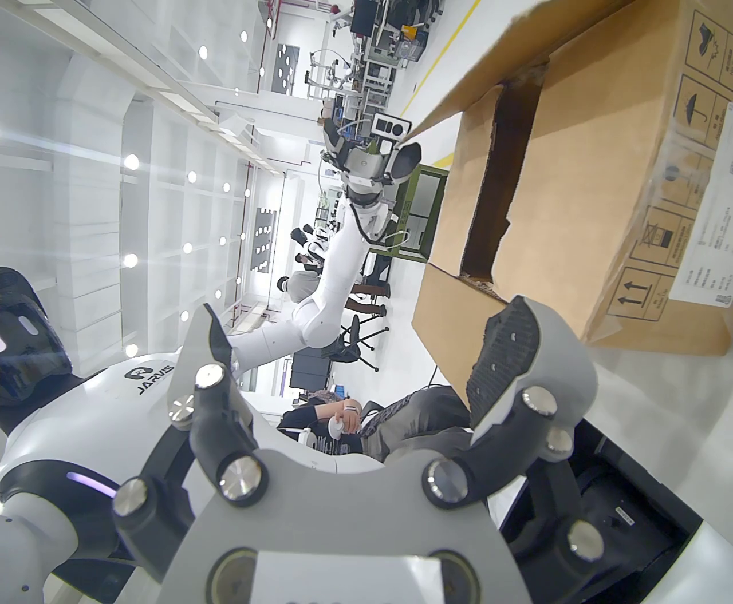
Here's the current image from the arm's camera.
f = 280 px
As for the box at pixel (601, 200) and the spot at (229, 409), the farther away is the box at pixel (601, 200).
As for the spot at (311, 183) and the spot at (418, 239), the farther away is the spot at (311, 183).
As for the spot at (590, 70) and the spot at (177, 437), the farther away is the spot at (590, 70).
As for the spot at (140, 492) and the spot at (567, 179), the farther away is the spot at (567, 179).
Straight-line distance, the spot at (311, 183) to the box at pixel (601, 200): six hundred ninety-six centimetres.
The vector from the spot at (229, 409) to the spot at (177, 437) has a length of two centimetres.
